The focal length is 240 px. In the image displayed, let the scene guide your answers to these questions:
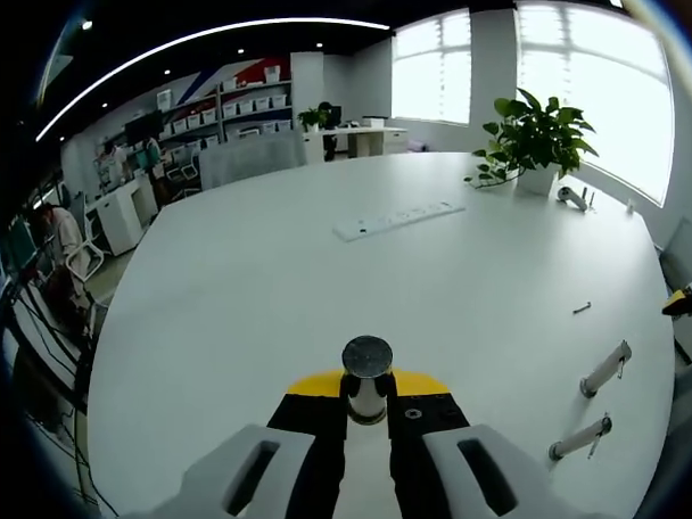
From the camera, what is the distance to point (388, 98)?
11.501ft

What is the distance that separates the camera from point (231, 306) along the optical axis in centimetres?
26.4

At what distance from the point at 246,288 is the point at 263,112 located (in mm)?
5039

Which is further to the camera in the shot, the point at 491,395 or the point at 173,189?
the point at 173,189

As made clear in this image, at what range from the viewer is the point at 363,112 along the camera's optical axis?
4.260 meters

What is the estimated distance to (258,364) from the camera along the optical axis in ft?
0.653

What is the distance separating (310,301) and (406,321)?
10.9cm

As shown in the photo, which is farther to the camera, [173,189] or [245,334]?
[173,189]

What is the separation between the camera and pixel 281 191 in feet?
2.003

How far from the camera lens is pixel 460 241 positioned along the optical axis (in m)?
0.357

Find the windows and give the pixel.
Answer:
(552, 81)

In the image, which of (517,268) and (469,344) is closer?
(469,344)

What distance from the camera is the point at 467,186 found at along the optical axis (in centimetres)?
61.5

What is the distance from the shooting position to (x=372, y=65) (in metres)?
3.508

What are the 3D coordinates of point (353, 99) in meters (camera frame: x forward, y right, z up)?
(4.406, 0.098, 3.481)

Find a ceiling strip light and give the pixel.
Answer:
(303, 19)

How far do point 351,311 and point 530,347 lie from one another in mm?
200

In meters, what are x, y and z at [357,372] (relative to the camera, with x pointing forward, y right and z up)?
(0.093, 0.004, -0.047)

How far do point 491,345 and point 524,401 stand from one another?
0.227ft
